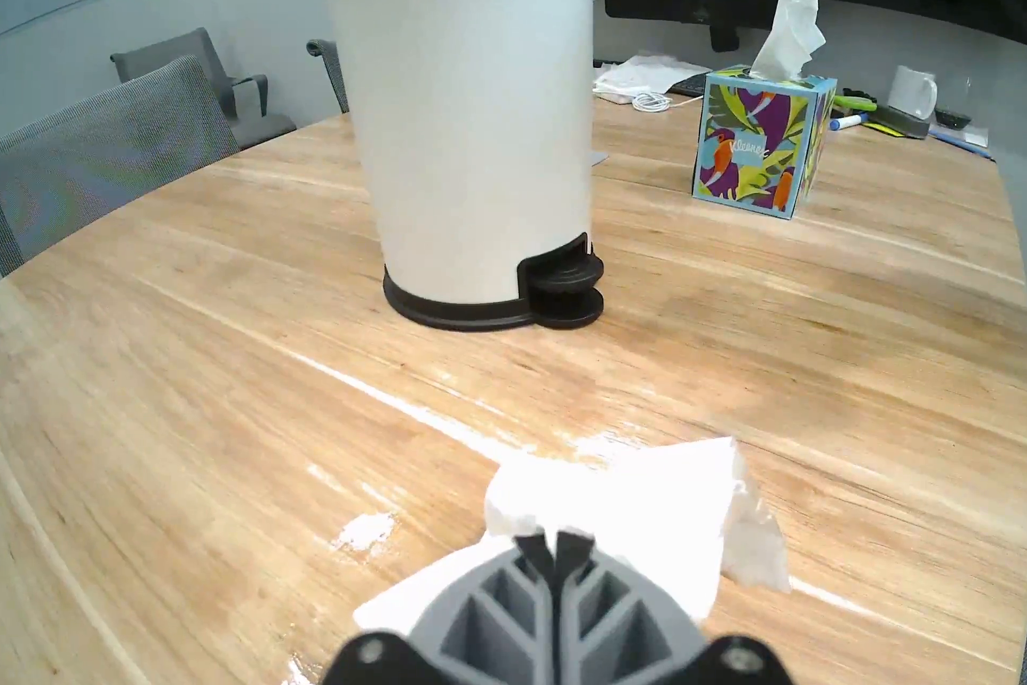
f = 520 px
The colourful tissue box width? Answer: 12.2 cm
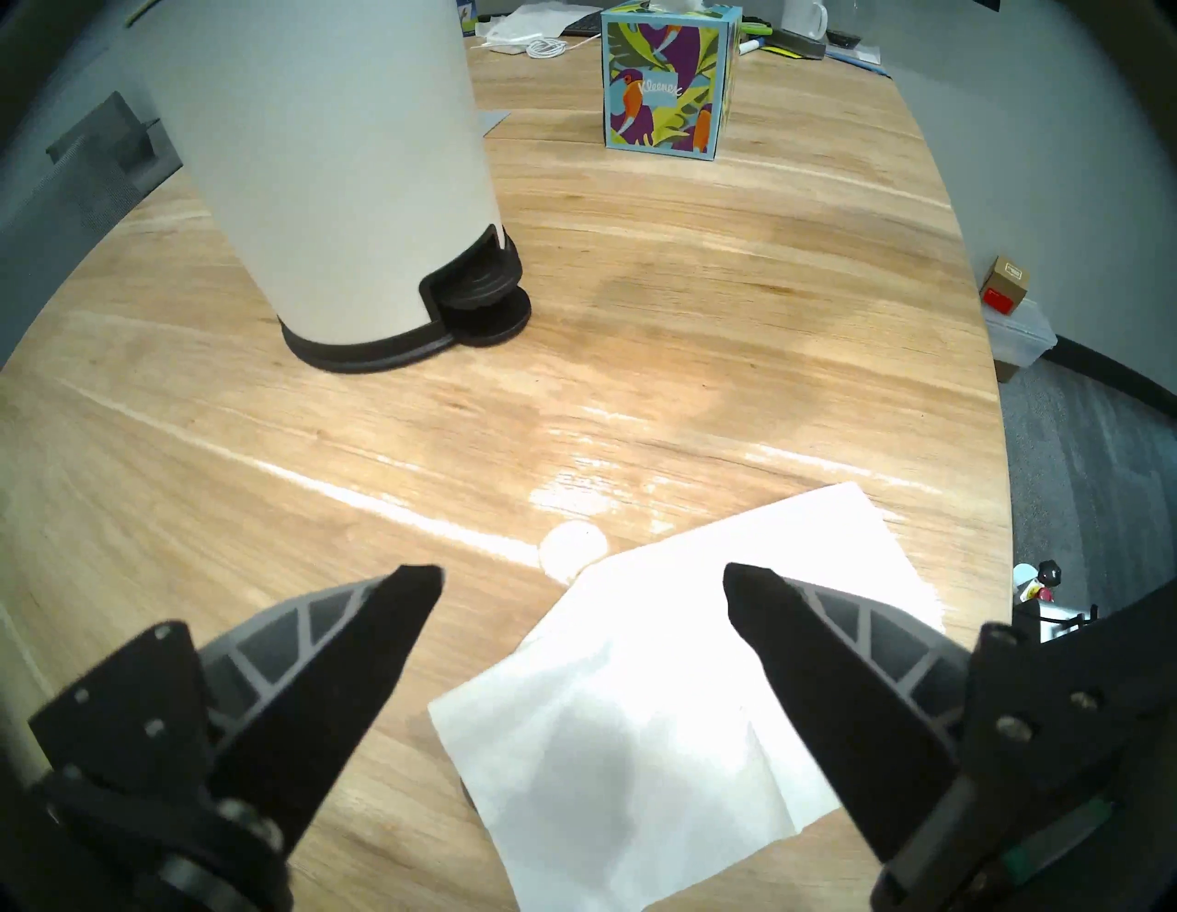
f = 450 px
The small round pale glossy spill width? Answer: 3.3 cm
